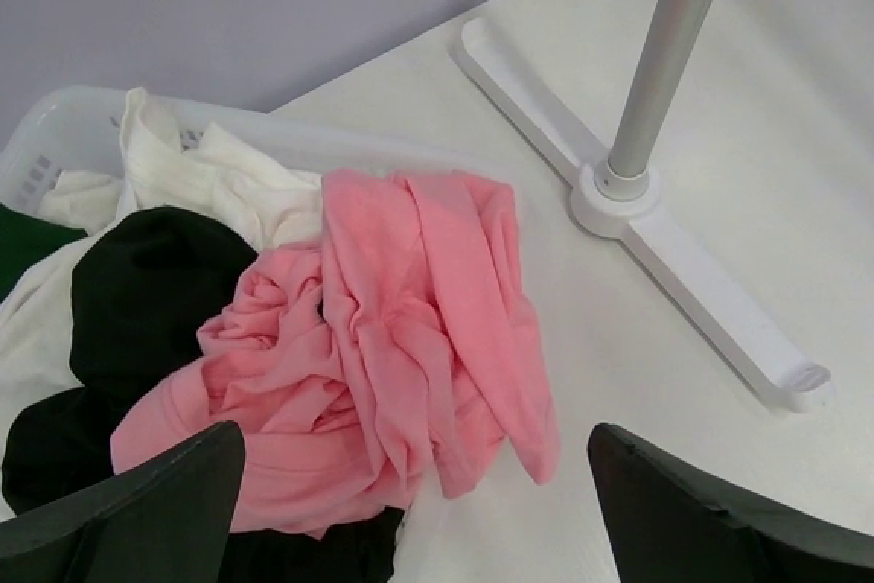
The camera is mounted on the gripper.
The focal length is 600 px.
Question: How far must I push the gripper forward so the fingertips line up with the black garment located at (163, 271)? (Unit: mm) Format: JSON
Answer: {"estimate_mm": 140}

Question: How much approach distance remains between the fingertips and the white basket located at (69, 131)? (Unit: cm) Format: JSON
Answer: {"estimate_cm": 29.8}

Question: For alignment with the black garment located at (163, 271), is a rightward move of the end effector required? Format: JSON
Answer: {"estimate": false}

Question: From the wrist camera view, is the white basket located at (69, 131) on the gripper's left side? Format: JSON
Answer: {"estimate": true}

